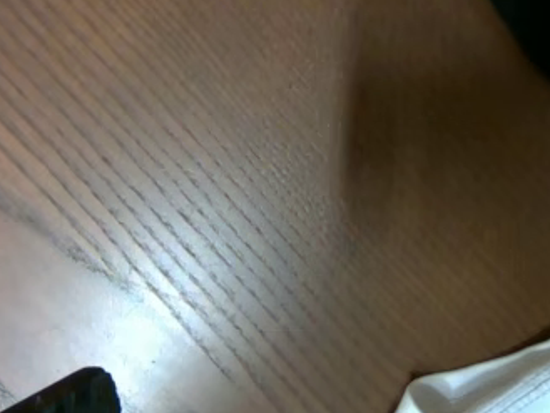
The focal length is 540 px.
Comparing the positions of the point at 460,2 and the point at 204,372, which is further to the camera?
the point at 204,372

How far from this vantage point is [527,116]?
19.8 cm

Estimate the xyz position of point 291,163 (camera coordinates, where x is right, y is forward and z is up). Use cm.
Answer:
(0.7, 21.1, 1.7)

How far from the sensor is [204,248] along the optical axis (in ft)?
0.723

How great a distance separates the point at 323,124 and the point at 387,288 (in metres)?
0.070

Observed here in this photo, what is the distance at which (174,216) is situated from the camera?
0.721 feet

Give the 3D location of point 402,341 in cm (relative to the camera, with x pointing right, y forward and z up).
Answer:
(5.2, 21.7, -5.6)

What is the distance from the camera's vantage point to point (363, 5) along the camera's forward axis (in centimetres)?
19.9

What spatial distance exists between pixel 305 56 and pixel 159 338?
125 millimetres

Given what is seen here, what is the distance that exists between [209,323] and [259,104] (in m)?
0.089

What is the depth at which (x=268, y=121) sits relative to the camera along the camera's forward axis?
210 mm

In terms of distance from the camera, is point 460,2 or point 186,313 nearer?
point 460,2

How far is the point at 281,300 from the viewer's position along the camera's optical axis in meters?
0.220

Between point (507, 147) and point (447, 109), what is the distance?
28 millimetres

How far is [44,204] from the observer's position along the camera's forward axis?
0.225m

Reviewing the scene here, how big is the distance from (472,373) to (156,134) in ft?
0.517

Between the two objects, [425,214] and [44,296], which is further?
[44,296]

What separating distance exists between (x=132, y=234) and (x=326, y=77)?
96 mm

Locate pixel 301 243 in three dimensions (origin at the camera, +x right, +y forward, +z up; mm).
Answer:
(11, 216, -14)

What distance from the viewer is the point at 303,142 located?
210mm

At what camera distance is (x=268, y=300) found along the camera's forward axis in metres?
0.221
